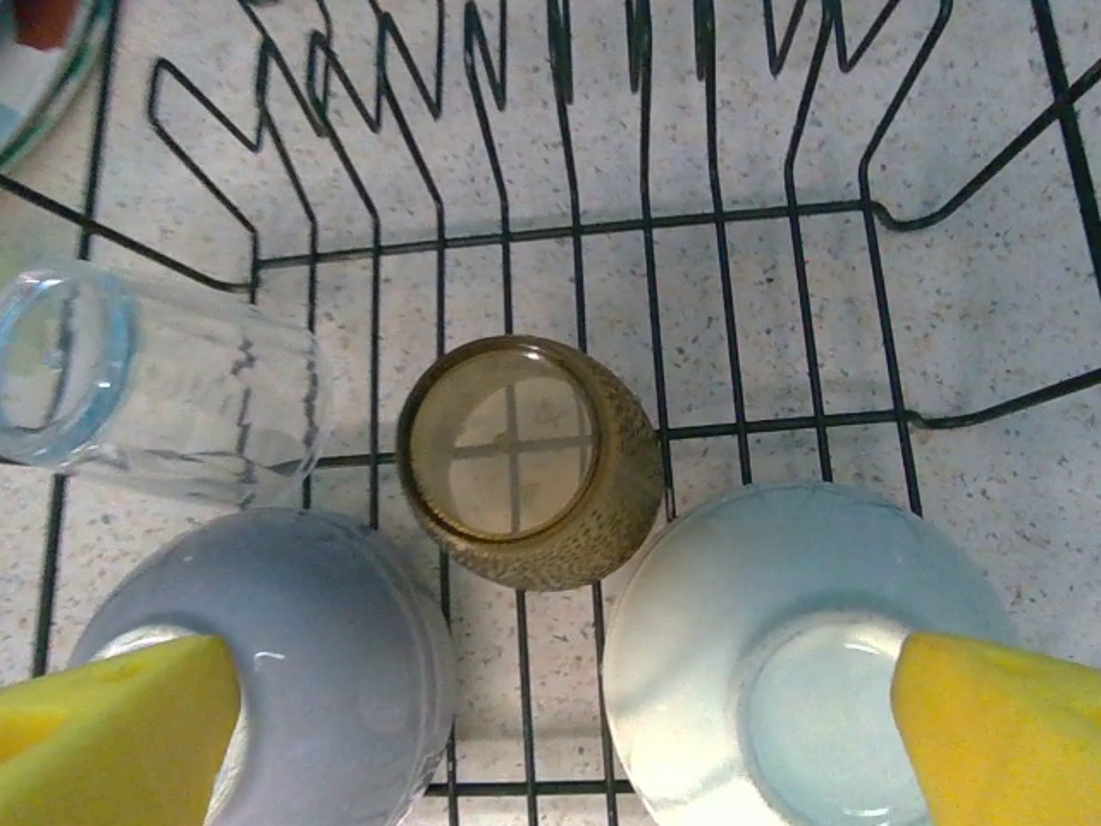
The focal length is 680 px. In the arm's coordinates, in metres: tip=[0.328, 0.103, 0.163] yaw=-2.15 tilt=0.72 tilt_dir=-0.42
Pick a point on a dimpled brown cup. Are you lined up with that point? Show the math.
Dimpled brown cup: pixel (528, 456)
Spot straight below the gripper: (609, 630)
Offset right in the picture ~ -0.013 m
Offset up in the picture ~ 0.038 m
Picture right, in the arm's axes = (cos(yaw), sin(yaw)) = (cos(-2.15), sin(-2.15)) = (-0.547, -0.837)
Picture up, in the arm's axes = (-sin(yaw), cos(yaw)) = (0.837, -0.547)
Move = offset right * picture right + offset up * picture up = -0.013 * (-0.547, -0.837) + 0.038 * (0.837, -0.547) = (0.039, -0.010) m
New position = tip + move = (0.328, 0.103) + (0.039, -0.010) = (0.367, 0.093) m
Distance to move = sqrt(0.039**2 + (-0.010)**2) = 0.040 m
Lined up (within 0.02 m)? 0.040 >= 0.02, so no
